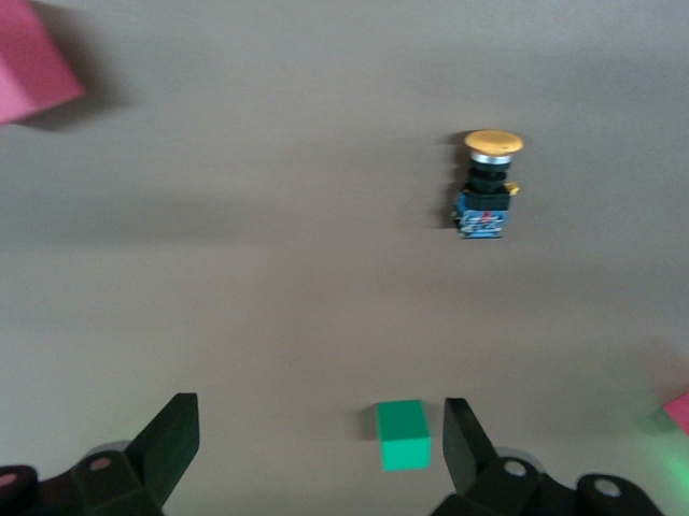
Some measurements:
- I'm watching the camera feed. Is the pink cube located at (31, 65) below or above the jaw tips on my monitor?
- Above.
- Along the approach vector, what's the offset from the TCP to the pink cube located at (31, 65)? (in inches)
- 3.8 in.
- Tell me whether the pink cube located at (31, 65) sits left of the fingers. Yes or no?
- Yes.
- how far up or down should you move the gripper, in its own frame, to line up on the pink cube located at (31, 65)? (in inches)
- Up 6.7 in.
